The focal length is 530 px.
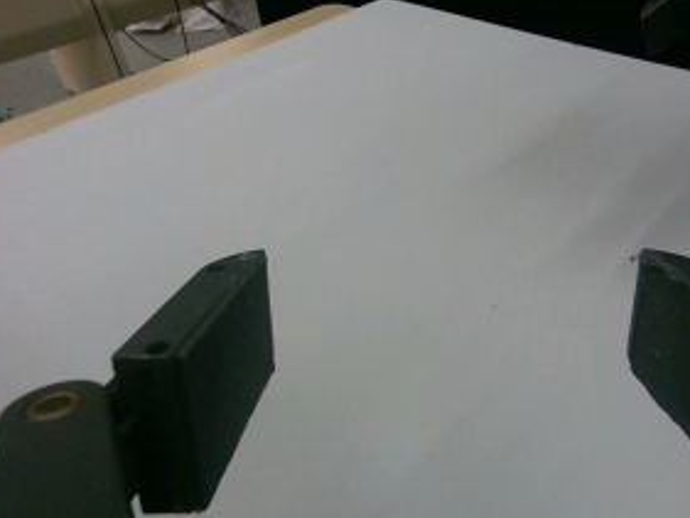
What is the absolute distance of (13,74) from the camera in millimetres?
2079

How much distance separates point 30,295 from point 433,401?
0.224m

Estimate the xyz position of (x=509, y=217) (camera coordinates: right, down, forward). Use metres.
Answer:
(0.100, -0.025, 0.313)

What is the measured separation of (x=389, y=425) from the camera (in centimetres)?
22.4

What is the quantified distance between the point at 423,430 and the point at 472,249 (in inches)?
4.54

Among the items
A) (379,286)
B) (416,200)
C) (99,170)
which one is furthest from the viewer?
(99,170)

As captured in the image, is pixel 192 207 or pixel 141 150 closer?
pixel 192 207

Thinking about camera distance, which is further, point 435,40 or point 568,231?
point 435,40

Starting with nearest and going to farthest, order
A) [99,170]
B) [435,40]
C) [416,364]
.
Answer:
1. [416,364]
2. [99,170]
3. [435,40]

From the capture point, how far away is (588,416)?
0.705 feet

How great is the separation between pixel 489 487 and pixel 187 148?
31.8 centimetres

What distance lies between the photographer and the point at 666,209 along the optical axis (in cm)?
30.2

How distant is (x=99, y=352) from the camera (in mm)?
273

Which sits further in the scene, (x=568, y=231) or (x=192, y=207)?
(x=192, y=207)

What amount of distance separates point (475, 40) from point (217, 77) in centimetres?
25.0

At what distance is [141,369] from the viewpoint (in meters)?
0.070

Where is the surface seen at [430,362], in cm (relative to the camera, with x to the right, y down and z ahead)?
(4.0, 4.8, 24.5)

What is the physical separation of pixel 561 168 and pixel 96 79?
1.810 m

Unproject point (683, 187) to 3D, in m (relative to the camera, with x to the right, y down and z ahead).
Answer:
(0.216, -0.045, 0.315)

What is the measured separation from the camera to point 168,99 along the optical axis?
0.471 meters

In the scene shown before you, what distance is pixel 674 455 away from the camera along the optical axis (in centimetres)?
19.8

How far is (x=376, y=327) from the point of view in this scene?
0.865 feet

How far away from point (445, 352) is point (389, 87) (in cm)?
28.1
